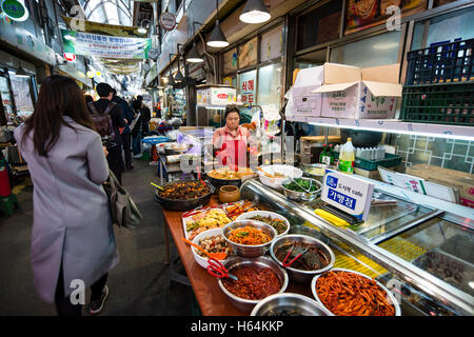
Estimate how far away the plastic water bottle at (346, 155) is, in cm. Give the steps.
Opposite edges: (349, 137), (344, 172)
Real size ≈ 37.8 cm
Apparent size = √((349 − 344)² + (172 − 137)²) = 35 px
Focal length ≈ 230 px
Distance from the camera = focal length × real size / apparent size = 230 × 37.8 / 35 = 248.4 cm
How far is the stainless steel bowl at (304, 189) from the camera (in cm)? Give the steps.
Opposite edges: (282, 189), (321, 189)
Real size ≈ 35.4 cm
Apparent size = 321 − 282 = 39 px
Distance from the camera = focal length × real size / apparent size = 230 × 35.4 / 39 = 208.8 cm
